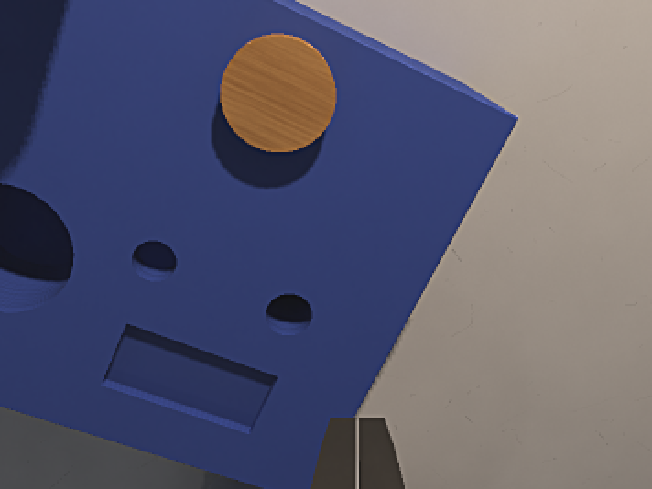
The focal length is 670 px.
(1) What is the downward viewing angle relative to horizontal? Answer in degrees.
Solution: 68
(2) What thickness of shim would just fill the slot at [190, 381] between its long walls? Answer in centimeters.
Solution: 2
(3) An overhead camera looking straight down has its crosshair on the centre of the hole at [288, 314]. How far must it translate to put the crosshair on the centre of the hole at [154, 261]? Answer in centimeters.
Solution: 4
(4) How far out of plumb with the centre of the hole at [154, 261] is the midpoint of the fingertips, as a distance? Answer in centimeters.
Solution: 5
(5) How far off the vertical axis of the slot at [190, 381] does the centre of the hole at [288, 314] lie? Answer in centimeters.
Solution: 4
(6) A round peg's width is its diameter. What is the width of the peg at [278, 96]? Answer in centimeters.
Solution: 3
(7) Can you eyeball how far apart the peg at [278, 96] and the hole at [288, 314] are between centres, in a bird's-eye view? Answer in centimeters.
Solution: 7
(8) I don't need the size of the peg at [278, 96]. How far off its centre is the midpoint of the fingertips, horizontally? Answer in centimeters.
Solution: 6
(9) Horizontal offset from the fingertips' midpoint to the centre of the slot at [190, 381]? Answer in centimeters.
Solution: 5
